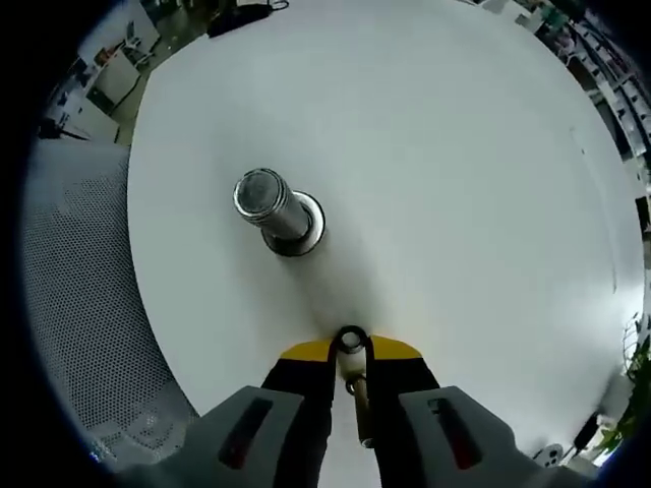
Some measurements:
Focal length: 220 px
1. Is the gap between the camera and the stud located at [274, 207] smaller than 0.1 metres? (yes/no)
Yes.
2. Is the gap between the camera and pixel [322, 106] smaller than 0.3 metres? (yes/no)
Yes.
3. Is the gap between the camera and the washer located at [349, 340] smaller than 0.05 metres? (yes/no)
No.
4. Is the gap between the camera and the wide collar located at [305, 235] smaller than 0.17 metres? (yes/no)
Yes.
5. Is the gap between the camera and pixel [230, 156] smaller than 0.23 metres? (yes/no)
Yes.
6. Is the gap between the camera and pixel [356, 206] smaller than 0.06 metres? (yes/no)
No.
